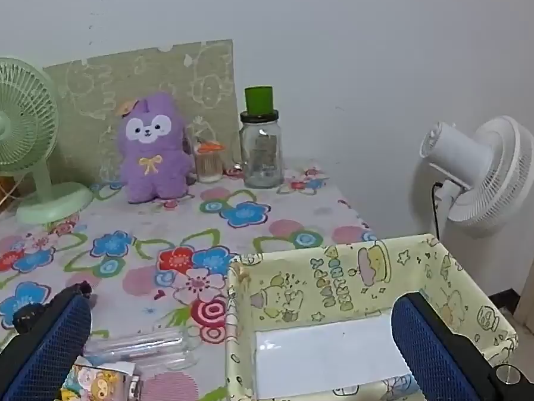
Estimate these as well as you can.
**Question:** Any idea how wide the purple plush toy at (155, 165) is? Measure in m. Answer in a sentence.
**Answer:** The purple plush toy at (155, 165) has a width of 0.129m.

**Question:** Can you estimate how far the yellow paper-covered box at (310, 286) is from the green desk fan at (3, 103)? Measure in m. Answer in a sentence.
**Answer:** As the crow flies, the green desk fan at (3, 103) to the yellow paper-covered box at (310, 286) is 0.547m.

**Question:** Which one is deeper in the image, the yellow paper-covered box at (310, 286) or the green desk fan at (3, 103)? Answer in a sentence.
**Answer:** Checking the green desk fan at (3, 103) against the yellow paper-covered box at (310, 286), the farther from the camera turns out to be the green desk fan.

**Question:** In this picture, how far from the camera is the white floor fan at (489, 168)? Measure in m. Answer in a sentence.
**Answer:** The estimated depth of the white floor fan at (489, 168) from the camera is 0.664m.

